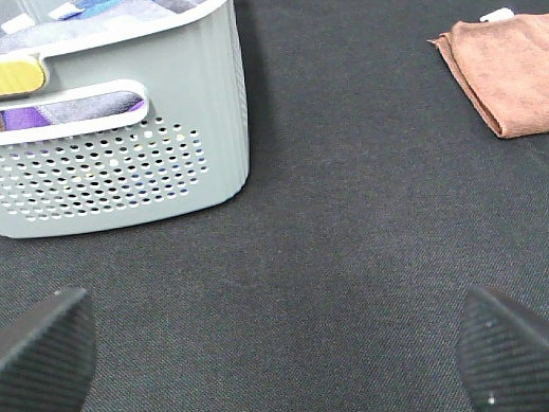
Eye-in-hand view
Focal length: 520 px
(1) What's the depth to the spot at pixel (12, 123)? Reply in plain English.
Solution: The camera is 40.9 cm from the spot at pixel (12, 123).
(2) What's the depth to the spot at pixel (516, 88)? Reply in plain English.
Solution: The camera is 47.7 cm from the spot at pixel (516, 88).
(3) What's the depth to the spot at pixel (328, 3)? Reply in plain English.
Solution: The camera is 61.3 cm from the spot at pixel (328, 3).
